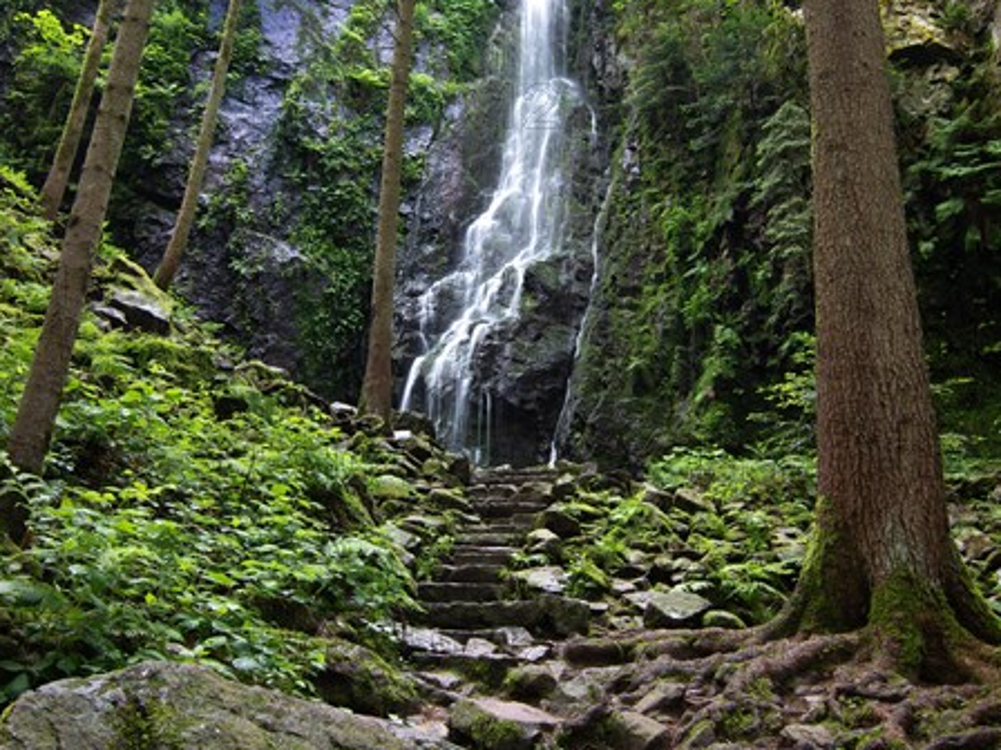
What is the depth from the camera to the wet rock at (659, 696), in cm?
496.1
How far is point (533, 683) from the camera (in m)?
5.316
